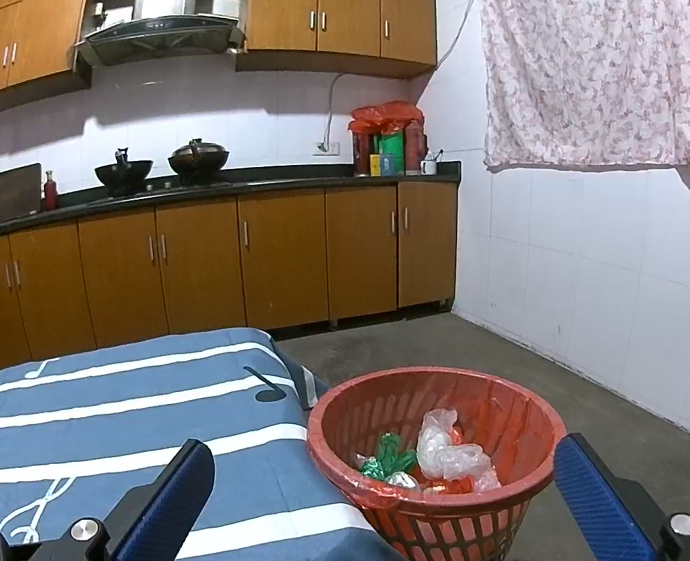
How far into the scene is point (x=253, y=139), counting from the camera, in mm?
roughly 2290mm
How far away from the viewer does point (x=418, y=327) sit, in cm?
roughly 213.0cm
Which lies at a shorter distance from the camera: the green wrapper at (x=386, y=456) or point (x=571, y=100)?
the green wrapper at (x=386, y=456)
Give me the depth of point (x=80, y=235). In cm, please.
roughly 156.5cm
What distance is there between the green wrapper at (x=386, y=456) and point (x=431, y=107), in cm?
roughly 231.8cm
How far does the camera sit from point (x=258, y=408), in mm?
roughly 455mm
